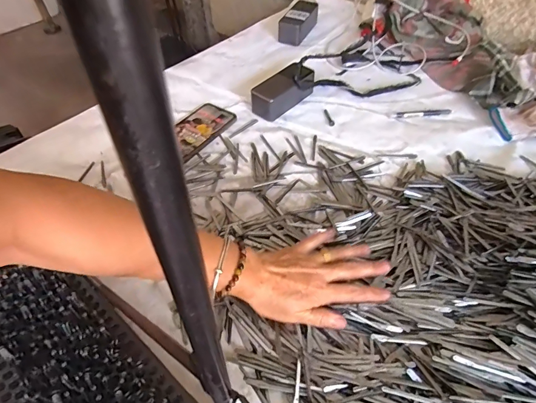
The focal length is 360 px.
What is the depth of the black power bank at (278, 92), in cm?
67.1
